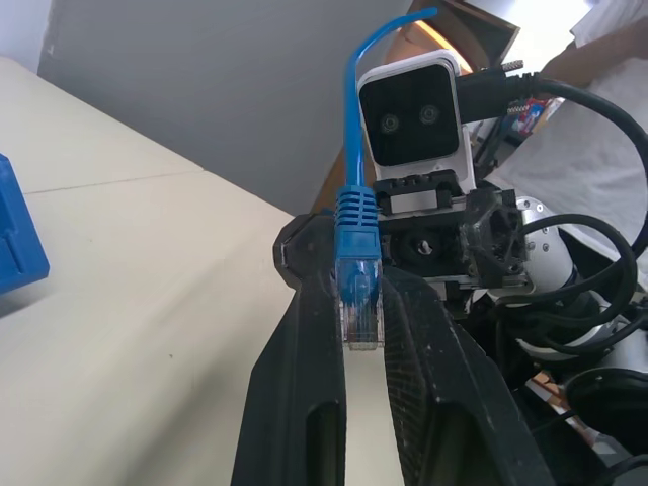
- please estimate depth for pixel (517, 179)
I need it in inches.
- It's about 36.7in away.
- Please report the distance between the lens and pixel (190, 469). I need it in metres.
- Depth: 0.185m.
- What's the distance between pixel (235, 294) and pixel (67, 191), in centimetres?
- The distance is about 18.5cm.
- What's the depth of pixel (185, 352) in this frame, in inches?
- Close to 9.9in.
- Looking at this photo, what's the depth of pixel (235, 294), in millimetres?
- 339mm from the camera.
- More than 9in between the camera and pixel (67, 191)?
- Yes.
